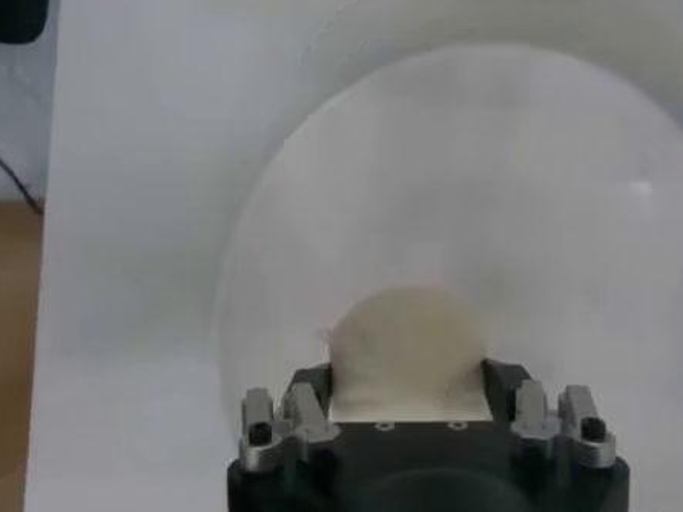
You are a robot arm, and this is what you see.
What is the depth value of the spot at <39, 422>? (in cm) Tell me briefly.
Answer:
It's about 27.7 cm away.
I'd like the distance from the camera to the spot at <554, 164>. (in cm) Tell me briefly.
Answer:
About 28.3 cm from the camera.
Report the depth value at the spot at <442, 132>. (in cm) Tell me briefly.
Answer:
I'd say 27.4 cm.
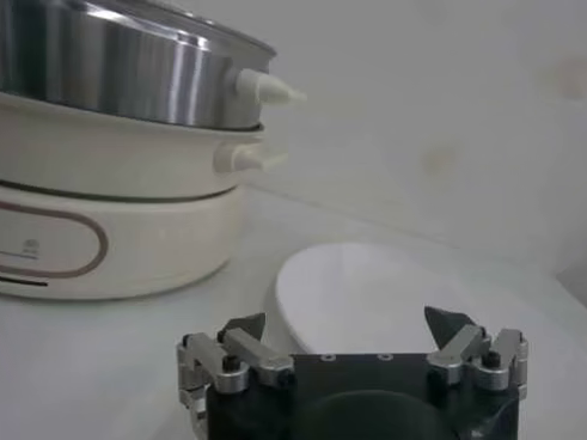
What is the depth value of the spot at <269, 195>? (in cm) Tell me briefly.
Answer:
It's about 72.8 cm away.
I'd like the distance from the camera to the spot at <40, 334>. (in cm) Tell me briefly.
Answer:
About 28.0 cm from the camera.
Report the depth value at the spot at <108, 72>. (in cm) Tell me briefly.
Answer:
I'd say 25.7 cm.
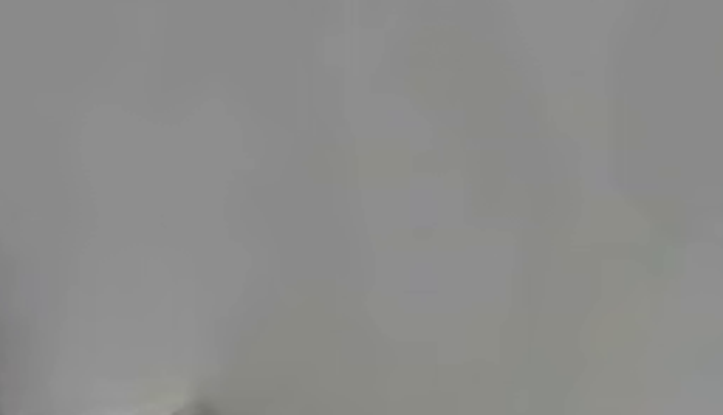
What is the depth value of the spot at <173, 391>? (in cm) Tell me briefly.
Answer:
It's about 77.8 cm away.
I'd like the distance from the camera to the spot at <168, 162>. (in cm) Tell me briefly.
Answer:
About 77.0 cm from the camera.
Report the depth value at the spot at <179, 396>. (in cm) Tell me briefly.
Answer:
I'd say 76.7 cm.
